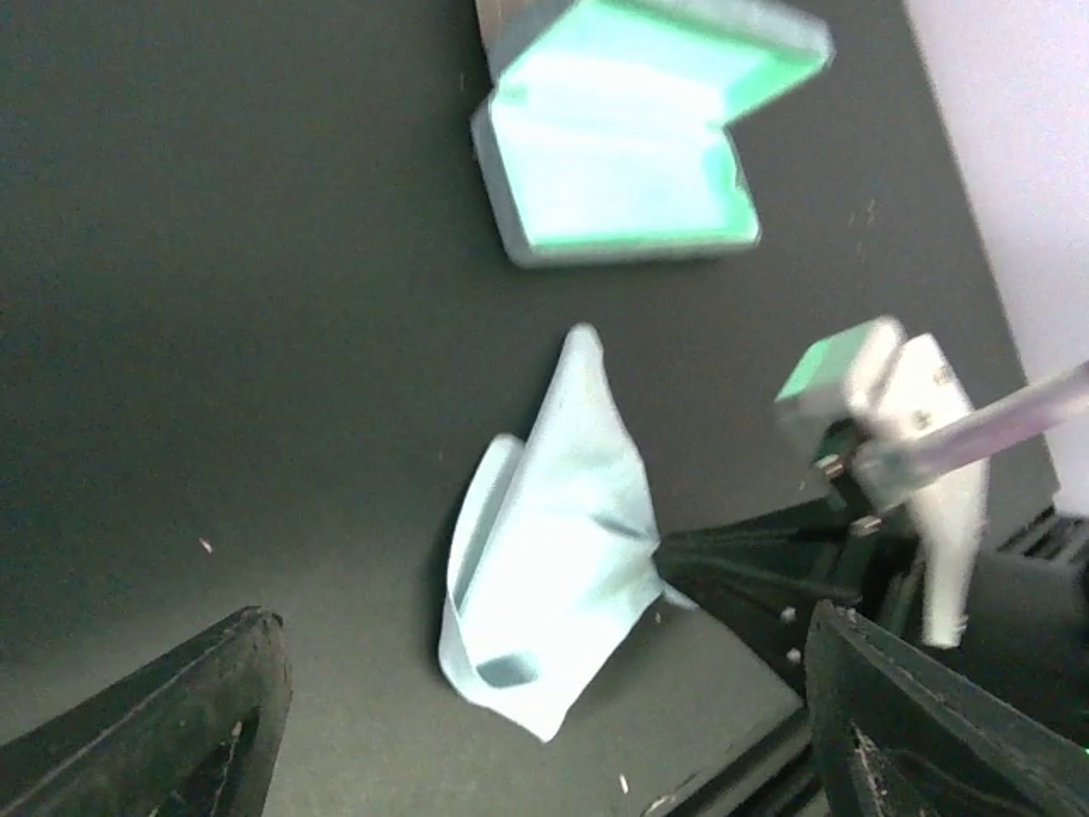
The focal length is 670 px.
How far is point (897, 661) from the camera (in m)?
0.07
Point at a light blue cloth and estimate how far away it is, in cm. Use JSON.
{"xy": [553, 579], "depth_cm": 24.4}
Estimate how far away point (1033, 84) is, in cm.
63.2
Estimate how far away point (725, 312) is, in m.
0.35
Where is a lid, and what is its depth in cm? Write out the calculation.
Position in the image: (720, 58)
Edge pixels: (490, 62), (827, 62)
Apparent size = 827 - 490 = 337 px
Physical size ~ 15.0 cm
Depth = focal length * physical size / apparent size = 670 * 15.0 / 337 = 29.8 cm
